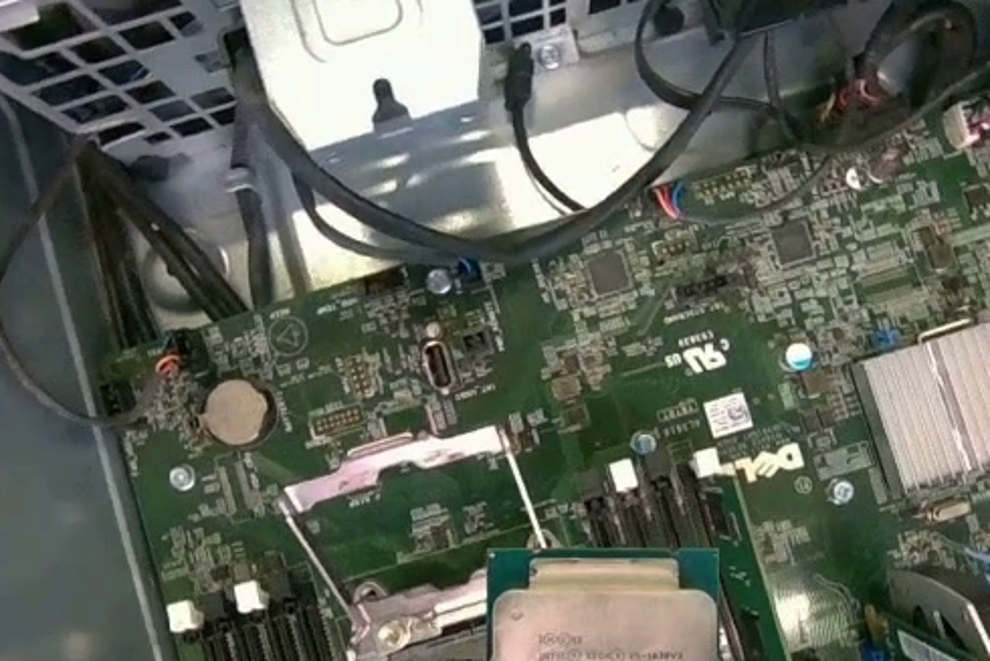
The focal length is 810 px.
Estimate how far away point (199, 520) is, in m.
0.249
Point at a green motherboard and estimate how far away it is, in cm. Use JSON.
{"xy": [671, 340], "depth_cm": 25.1}
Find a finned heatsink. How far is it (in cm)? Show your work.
Pixel: (946, 401)
Edge pixels: (926, 343), (969, 478)
Apparent span = sqrt((969 - 926)^2 + (478 - 343)^2) = 142 px
True span ≈ 4.2 cm
Depth = focal length * true span / apparent span = 810 * 4.2 / 142 = 24.0 cm
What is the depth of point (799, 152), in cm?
25.4
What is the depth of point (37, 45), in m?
0.194
